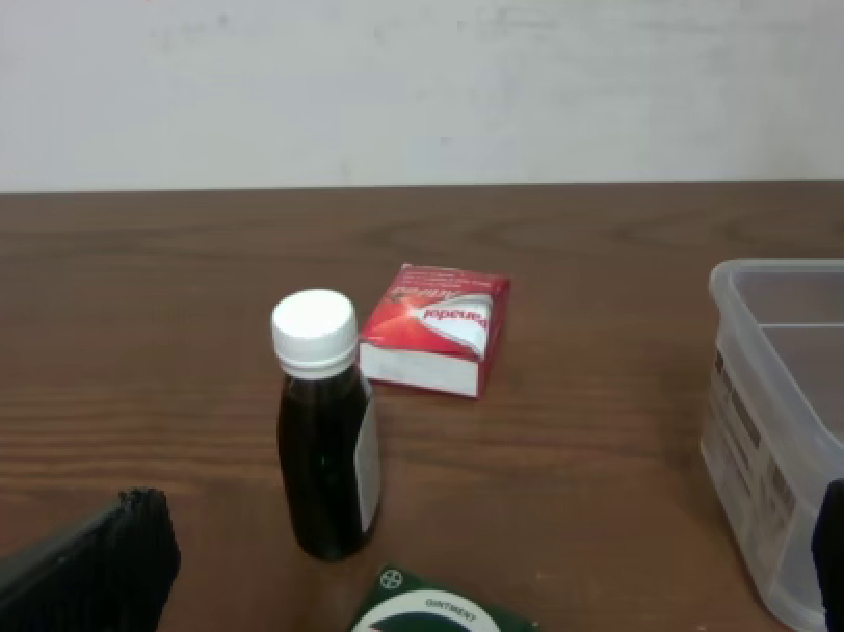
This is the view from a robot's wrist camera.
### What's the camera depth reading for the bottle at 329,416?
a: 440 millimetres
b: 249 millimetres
b

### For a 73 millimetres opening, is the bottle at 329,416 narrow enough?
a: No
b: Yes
b

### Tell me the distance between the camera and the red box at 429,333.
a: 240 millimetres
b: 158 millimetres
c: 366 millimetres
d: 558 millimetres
c

